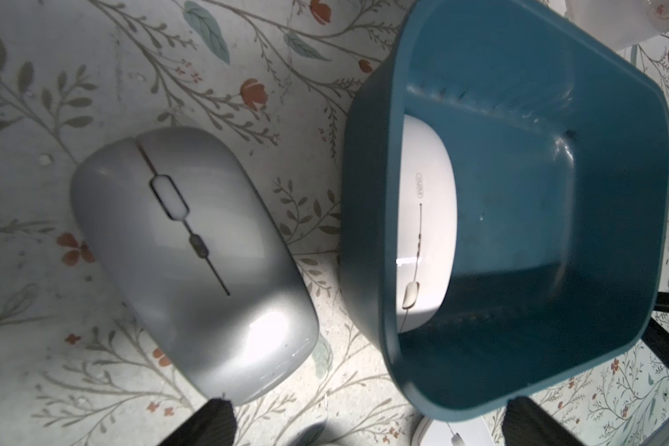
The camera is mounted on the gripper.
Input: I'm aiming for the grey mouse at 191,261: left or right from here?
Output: Left, I think.
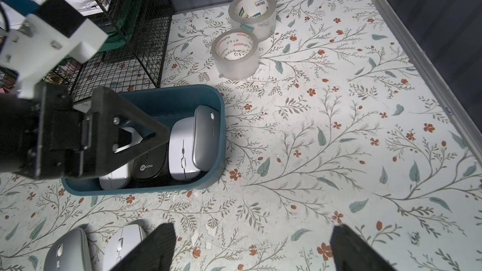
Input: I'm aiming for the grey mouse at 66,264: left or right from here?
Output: Left, I think.
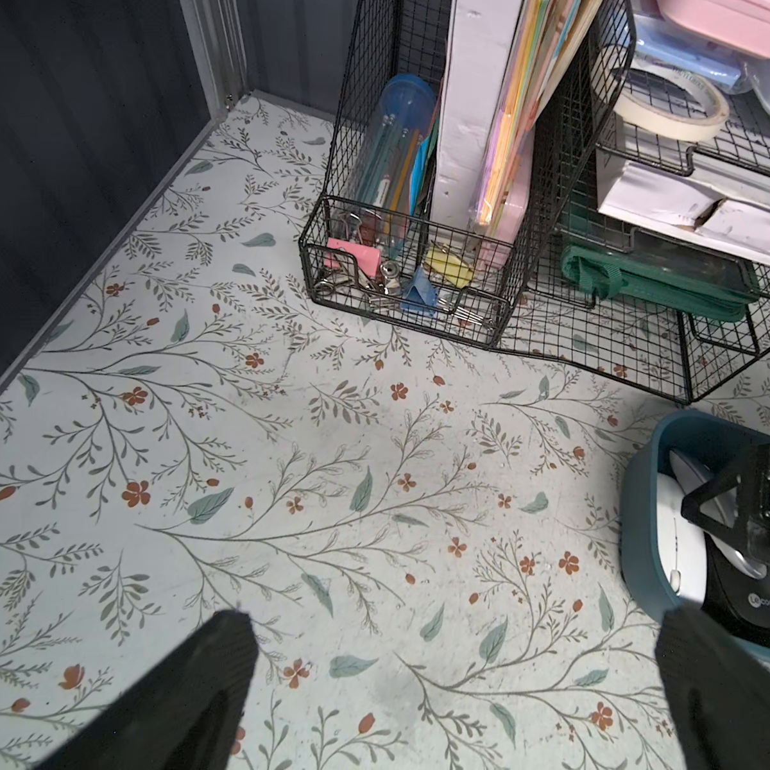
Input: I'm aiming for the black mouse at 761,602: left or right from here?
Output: Right, I think.
